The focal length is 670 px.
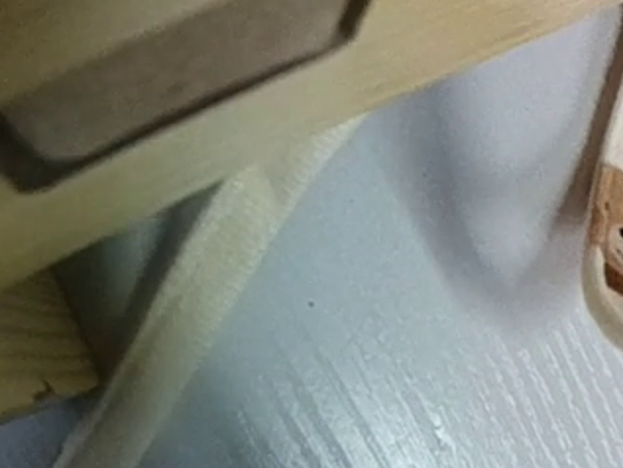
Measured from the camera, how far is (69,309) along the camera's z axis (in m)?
0.099

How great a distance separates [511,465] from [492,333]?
2.3 cm

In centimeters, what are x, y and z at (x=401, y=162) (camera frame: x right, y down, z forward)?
(1.5, -1.2, 11.1)

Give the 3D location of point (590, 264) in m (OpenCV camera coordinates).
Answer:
(0.049, 0.004, 0.110)

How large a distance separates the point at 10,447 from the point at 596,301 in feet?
0.328

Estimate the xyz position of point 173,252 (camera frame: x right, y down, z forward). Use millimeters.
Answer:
(-22, 3, 103)

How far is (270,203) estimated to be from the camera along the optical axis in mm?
107

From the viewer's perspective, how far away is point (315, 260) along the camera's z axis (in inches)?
4.19

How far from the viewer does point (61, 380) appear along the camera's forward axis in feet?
0.283

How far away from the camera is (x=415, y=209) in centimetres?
11.0

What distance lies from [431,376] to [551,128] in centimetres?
5.0

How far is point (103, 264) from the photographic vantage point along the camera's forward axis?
3.98 inches

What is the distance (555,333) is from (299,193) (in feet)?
0.165

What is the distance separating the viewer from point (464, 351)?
10.8cm

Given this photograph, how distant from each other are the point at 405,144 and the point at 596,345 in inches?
1.92

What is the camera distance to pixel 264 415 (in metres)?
0.101

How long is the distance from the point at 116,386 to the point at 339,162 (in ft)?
0.166

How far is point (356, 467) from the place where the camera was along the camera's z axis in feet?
0.334
